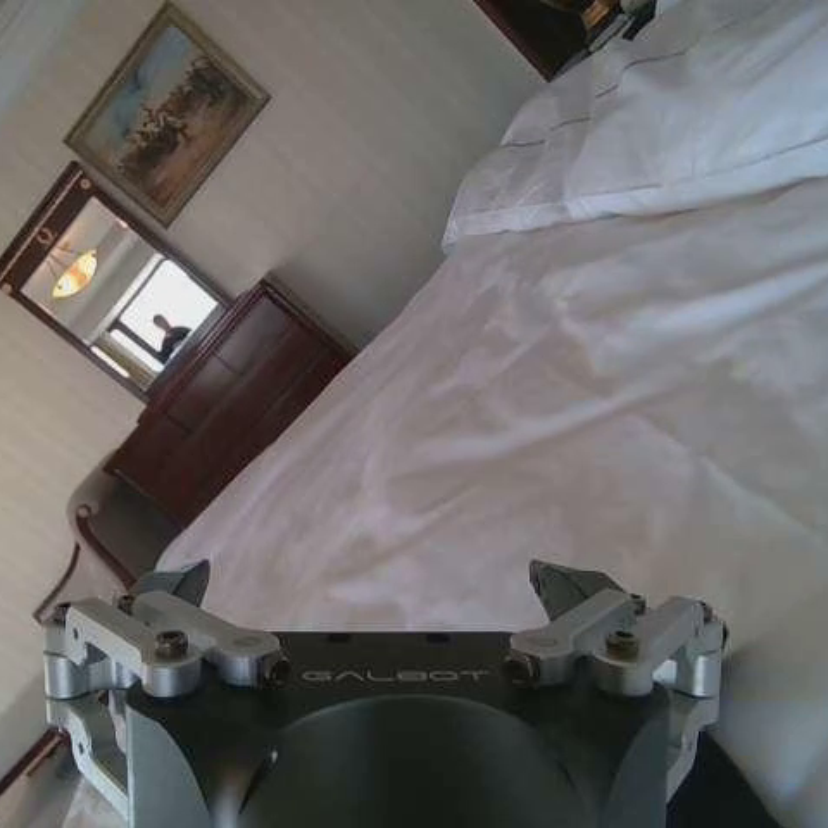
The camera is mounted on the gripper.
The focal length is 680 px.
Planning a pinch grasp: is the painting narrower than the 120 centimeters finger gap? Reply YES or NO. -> YES
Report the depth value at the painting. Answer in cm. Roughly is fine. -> The depth is 316 centimeters.
